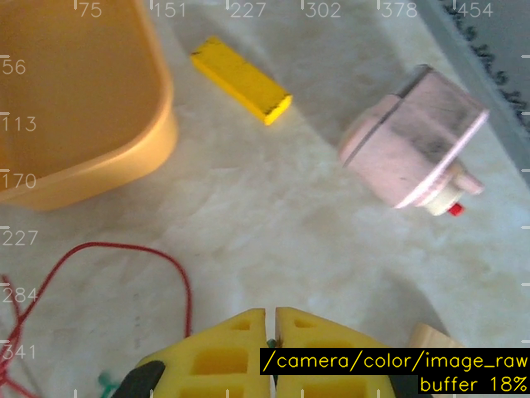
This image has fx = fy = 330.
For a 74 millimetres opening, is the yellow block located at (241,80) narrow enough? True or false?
True
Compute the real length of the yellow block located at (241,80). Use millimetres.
93 millimetres
